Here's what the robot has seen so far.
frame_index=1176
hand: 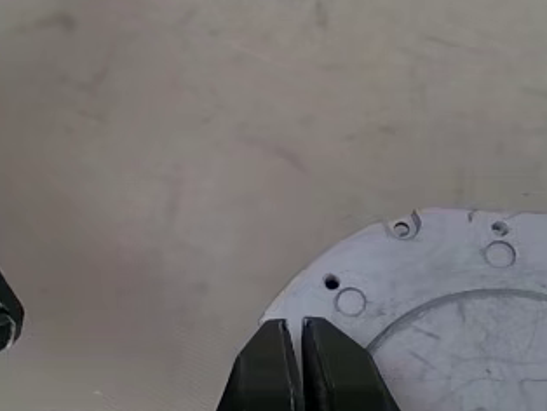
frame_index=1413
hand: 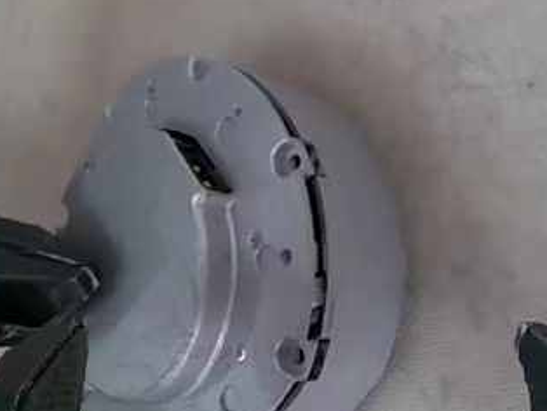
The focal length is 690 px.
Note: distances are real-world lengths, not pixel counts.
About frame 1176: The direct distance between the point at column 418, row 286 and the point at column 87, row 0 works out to 14 cm.
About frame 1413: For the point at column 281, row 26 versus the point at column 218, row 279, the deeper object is the point at column 281, row 26.
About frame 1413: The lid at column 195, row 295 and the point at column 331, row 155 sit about 4 cm from each other.
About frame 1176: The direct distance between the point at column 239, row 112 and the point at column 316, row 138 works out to 2 cm.
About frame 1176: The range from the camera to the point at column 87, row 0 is 20 cm.
